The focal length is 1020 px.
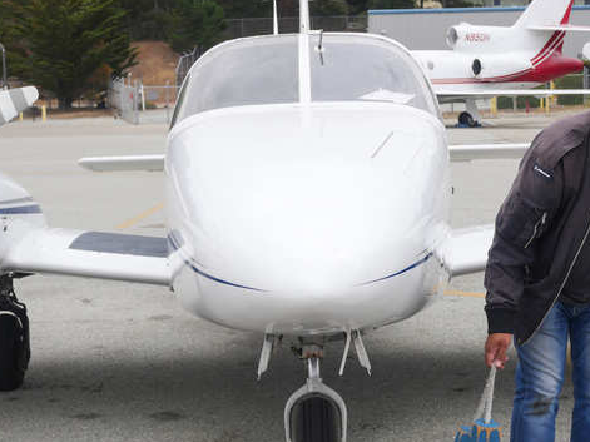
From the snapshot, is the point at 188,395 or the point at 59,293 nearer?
the point at 188,395

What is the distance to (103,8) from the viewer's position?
61.2 m

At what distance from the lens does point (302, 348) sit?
13.6ft

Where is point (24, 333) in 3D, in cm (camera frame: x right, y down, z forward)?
(-157, 66, 598)

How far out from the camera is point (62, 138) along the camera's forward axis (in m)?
35.8

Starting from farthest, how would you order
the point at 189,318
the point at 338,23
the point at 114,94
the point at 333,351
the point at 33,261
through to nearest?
the point at 338,23 → the point at 114,94 → the point at 189,318 → the point at 333,351 → the point at 33,261

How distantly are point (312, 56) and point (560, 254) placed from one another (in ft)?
7.23

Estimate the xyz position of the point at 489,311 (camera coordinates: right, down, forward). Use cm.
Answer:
(67, 31, 350)

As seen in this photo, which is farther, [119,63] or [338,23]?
[338,23]

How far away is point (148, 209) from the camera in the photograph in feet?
48.2

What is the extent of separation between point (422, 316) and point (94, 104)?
2363 inches

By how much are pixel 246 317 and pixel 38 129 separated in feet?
136

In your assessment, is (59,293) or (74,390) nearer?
(74,390)

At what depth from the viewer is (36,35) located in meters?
61.0

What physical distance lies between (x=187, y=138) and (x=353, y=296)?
151cm

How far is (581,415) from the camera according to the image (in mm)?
3630

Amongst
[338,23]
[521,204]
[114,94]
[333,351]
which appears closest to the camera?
[521,204]

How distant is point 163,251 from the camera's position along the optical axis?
535 cm

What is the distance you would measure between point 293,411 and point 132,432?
144 centimetres

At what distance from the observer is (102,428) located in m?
5.27

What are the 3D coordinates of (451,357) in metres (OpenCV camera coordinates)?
(1.02, 0.89, 6.57)

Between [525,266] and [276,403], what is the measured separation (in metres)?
2.40

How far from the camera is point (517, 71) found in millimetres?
39592
